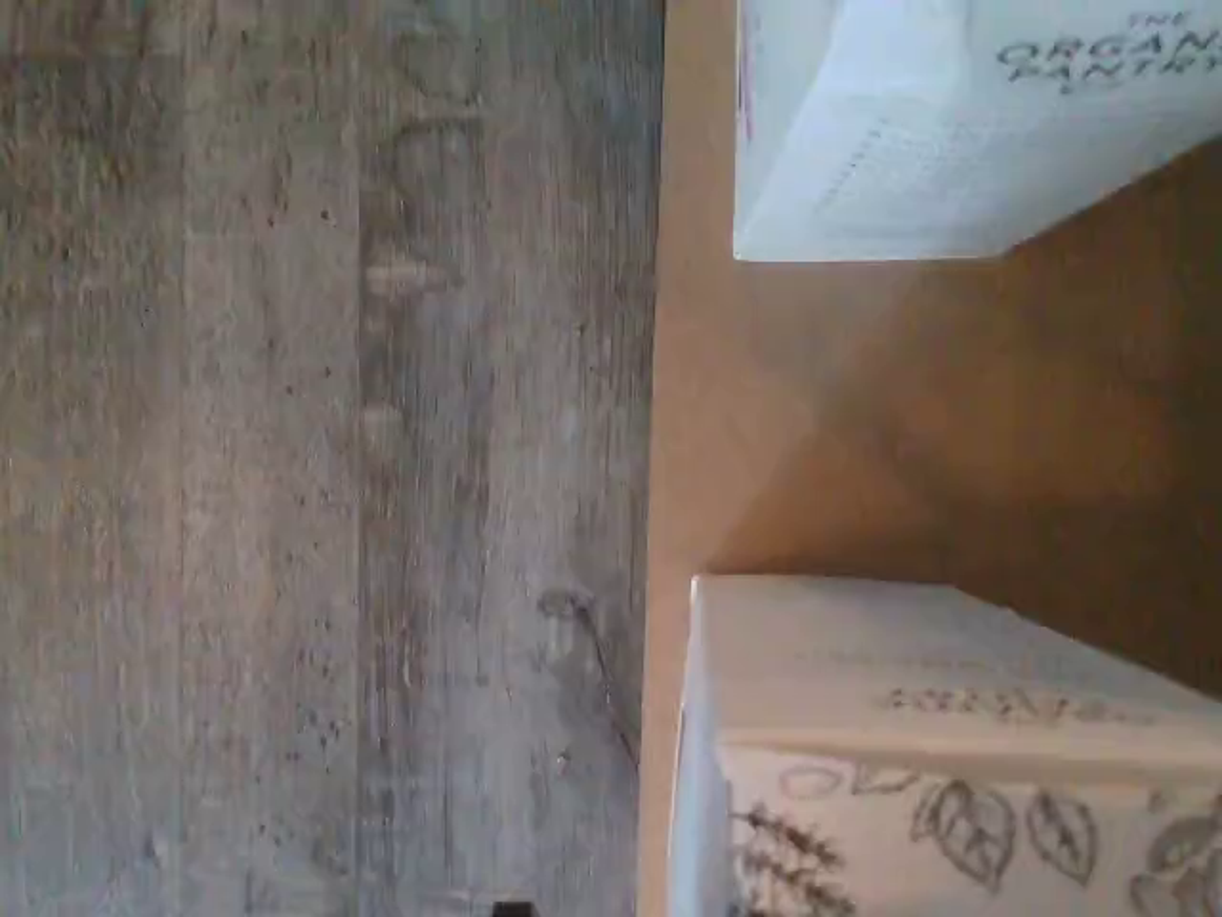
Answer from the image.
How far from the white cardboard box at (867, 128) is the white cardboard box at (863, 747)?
about 9.3 centimetres
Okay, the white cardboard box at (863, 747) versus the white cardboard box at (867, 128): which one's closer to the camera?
the white cardboard box at (863, 747)
